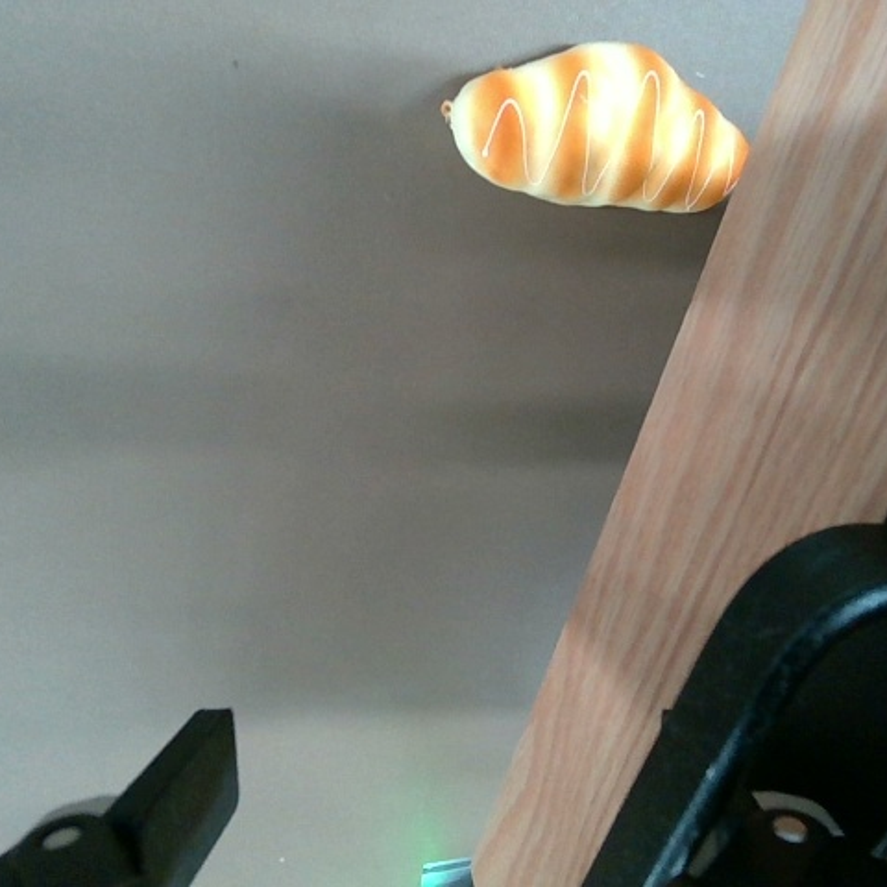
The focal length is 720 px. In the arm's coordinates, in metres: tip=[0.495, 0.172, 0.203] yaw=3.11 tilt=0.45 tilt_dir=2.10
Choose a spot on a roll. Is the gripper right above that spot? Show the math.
Roll: at (603, 128)
Going straight down, the gripper lands at: (356, 348)
Offset right in the picture: about 0.101 m
Offset up in the picture: about 0.095 m
Picture right, in the arm's axes = (cos(yaw), sin(yaw)) = (cos(3.11), sin(3.11)) = (-1.000, 0.032)
Picture up, in the arm's axes = (-sin(yaw), cos(yaw)) = (-0.032, -1.000)
Move = offset right * picture right + offset up * picture up = 0.101 * (-1.000, 0.032) + 0.095 * (-0.032, -1.000) = (-0.104, -0.092) m
Goal = tip + move = (0.495, 0.172) + (-0.104, -0.092) = (0.391, 0.080) m
Distance to move = sqrt((-0.104)^2 + (-0.092)^2) = 0.139 m
Lined up (within 0.02 m)? 0.139 >= 0.02, so no
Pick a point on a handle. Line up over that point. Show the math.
Handle: at (860, 612)
Going straight down, the gripper lands at: (356, 348)
Offset right in the picture: about 0.049 m
Offset up in the picture: about 0.062 m, ignoring height (the point only appears below the landing spot because of the viewpoint)
Picture right, in the arm's axes = (cos(yaw), sin(yaw)) = (cos(3.11), sin(3.11)) = (-1.000, 0.032)
Picture up, in the arm's axes = (-sin(yaw), cos(yaw)) = (-0.032, -1.000)
Move = offset right * picture right + offset up * picture up = 0.049 * (-1.000, 0.032) + 0.062 * (-0.032, -1.000) = (-0.051, -0.060) m
Goal = tip + move = (0.495, 0.172) + (-0.051, -0.060) = (0.444, 0.112) m
Distance to move = sqrt((-0.051)^2 + (-0.060)^2) = 0.079 m
Lined up already (within 0.02 m)? 0.079 >= 0.02, so no
